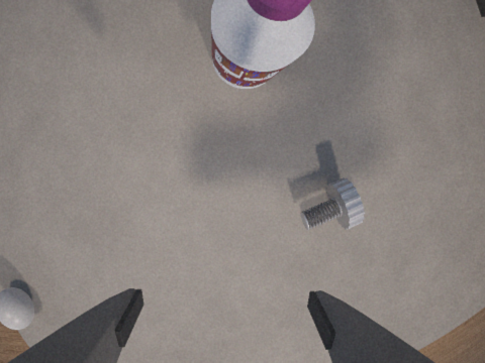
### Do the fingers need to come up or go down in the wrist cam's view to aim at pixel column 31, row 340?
down

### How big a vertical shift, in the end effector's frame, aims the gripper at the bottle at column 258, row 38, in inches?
up by 4.7

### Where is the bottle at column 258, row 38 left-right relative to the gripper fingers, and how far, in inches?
right by 0.6

